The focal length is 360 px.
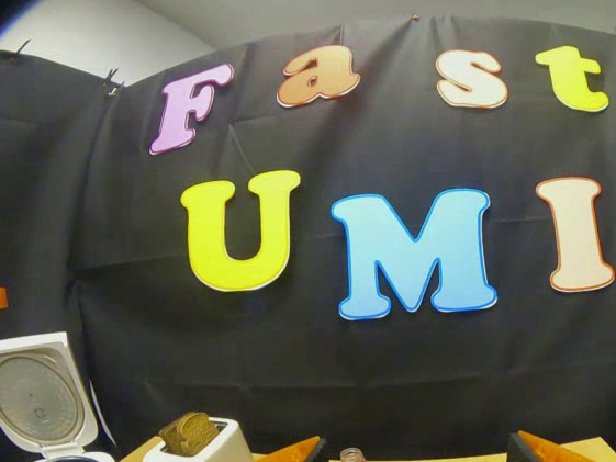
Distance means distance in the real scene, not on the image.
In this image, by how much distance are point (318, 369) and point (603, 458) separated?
66.3 centimetres

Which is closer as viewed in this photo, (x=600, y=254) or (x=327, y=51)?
(x=600, y=254)

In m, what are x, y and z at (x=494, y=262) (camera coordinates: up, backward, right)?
(-0.070, -0.682, 0.397)

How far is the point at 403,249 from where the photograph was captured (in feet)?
2.471

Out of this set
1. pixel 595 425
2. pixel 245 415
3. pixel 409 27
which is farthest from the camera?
pixel 409 27

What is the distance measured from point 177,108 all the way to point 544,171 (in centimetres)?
101.4

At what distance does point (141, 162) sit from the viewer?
0.932m

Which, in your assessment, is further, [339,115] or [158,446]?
[339,115]

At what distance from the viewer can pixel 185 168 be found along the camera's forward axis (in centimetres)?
92.0

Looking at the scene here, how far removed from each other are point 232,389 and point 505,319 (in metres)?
0.686

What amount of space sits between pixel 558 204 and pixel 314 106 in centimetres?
66.8

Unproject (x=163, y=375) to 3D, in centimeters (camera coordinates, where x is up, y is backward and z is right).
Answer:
(-40.6, -83.6, -42.4)

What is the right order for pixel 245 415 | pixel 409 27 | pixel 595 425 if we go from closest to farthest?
pixel 595 425 < pixel 245 415 < pixel 409 27

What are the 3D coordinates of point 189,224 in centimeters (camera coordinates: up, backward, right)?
(3.0, -88.3, -30.9)

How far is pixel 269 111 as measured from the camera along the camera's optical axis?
0.923 meters

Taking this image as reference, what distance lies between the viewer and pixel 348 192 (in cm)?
82.2

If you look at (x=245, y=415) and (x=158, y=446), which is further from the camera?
(x=245, y=415)

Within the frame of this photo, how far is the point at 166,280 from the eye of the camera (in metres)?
0.872

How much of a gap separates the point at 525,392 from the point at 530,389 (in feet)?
0.050

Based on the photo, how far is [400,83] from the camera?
33.94 inches

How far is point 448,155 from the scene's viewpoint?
776 millimetres

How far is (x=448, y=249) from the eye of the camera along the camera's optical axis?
72.2 cm

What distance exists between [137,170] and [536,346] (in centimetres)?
114.4
